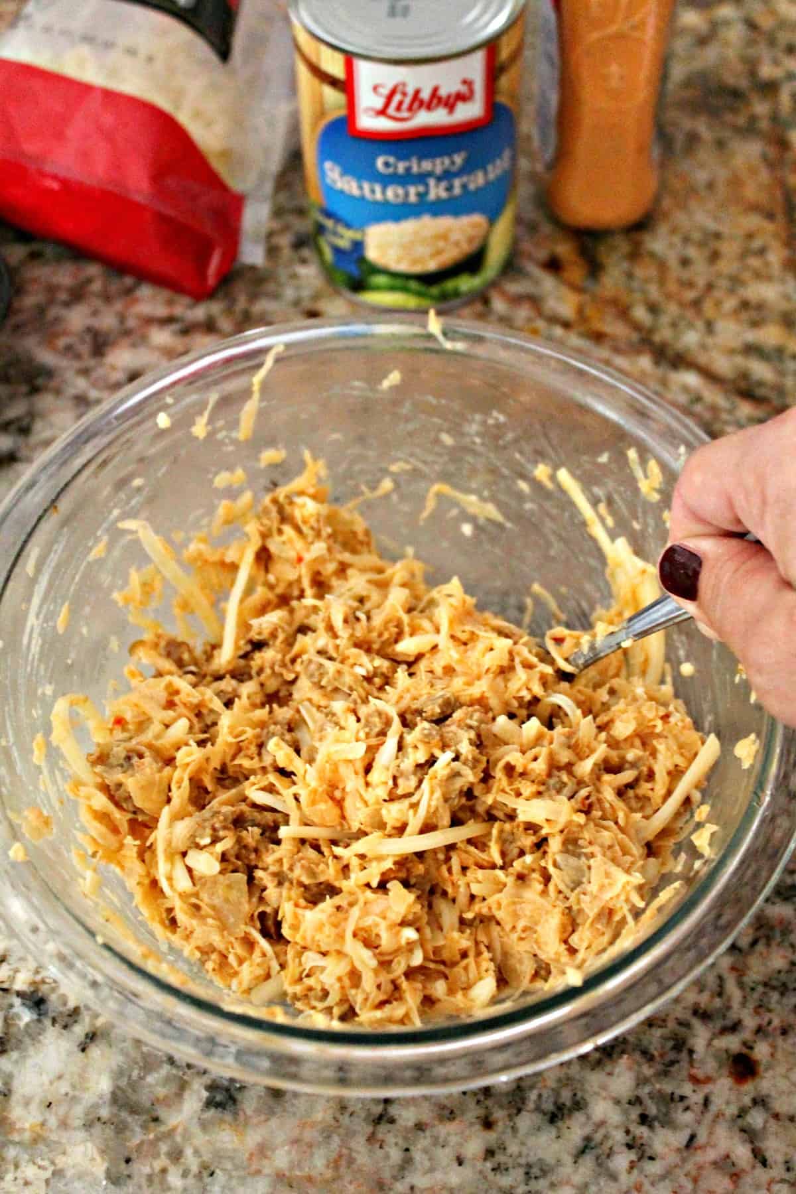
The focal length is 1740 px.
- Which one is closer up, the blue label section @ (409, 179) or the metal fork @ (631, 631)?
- the metal fork
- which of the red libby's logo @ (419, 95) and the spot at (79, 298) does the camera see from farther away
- the spot at (79, 298)
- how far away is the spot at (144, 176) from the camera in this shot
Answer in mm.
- 605 mm
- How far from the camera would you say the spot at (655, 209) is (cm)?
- 66 cm
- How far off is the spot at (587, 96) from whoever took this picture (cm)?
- 59 cm
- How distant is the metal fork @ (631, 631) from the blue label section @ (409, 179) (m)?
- 0.18 m
